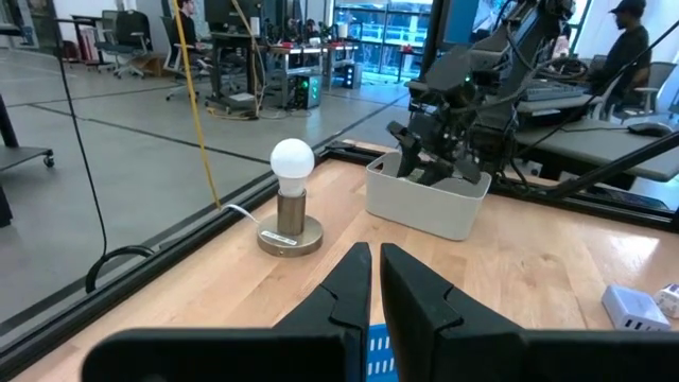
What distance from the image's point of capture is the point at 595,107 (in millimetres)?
1318

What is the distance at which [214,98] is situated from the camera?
4.462m

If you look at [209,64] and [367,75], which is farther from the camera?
[367,75]

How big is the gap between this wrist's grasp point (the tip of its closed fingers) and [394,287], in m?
0.024

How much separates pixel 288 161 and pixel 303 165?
2.1cm

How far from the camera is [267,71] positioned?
4.731m

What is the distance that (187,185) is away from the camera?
2.470 metres

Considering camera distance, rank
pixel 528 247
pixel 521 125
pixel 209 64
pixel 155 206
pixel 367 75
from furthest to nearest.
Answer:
1. pixel 367 75
2. pixel 209 64
3. pixel 155 206
4. pixel 521 125
5. pixel 528 247

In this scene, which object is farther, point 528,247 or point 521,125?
point 521,125

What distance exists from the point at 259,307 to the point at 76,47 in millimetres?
6931

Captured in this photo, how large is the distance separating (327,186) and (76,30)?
6.460m

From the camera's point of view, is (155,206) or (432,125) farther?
(155,206)

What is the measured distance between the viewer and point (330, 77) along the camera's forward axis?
213.93 inches

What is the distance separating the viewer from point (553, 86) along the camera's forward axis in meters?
1.180

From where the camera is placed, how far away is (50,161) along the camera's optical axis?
2560mm

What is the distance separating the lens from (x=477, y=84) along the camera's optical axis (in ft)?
1.807

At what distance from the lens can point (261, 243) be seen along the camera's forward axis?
48.7 cm

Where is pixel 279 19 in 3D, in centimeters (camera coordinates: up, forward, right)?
(235.8, 460.8, -84.7)

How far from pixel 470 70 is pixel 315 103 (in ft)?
15.510

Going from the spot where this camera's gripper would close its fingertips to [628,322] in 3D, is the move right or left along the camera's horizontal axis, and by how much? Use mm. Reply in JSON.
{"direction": "right", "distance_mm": 321}

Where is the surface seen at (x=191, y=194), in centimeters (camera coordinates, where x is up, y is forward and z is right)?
(-0.2, 234.2, -103.1)

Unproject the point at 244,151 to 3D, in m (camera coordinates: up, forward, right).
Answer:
(0.408, 3.240, -0.922)

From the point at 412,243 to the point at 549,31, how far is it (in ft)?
1.611

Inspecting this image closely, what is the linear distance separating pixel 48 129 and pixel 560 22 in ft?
13.613

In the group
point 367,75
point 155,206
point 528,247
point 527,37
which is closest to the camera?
point 528,247

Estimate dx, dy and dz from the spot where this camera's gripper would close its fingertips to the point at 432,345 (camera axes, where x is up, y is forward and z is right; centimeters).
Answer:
(-0.8, -4.8, 0.6)

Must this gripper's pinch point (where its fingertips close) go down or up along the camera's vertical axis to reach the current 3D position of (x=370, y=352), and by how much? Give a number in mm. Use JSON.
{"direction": "down", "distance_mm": 122}
